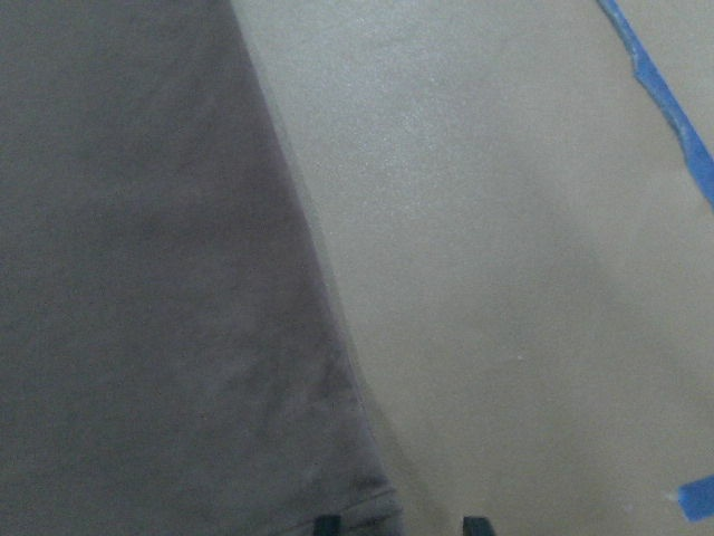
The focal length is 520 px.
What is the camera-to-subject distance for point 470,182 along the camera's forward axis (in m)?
0.192

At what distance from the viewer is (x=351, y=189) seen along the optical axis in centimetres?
19.6

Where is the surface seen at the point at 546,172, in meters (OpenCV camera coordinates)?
(0.069, -0.035, 0.191)

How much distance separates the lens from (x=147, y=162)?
207 millimetres

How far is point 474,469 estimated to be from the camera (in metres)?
0.161

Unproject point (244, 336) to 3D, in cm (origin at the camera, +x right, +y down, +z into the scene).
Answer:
(-4.0, 2.5, 18.1)

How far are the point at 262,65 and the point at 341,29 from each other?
0.122 feet

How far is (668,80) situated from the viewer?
198 mm

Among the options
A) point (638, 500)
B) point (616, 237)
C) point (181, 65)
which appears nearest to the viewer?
point (638, 500)

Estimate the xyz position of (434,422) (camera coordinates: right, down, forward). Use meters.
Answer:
(0.025, 0.051, 0.167)

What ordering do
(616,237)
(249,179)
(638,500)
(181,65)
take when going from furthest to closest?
(181,65)
(249,179)
(616,237)
(638,500)

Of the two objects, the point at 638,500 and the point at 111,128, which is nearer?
the point at 638,500

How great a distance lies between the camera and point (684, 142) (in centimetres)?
19.0

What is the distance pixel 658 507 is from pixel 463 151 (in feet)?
0.438

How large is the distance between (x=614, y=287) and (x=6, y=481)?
0.216 metres

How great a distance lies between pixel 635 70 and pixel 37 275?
0.800 ft

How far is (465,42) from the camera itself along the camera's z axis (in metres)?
0.212

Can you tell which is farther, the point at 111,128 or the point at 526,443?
the point at 111,128

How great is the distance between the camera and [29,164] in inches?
8.36

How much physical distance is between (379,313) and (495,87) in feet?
0.334

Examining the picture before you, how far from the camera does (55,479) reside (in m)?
0.172

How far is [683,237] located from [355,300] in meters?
0.116

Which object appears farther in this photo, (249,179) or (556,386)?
(249,179)
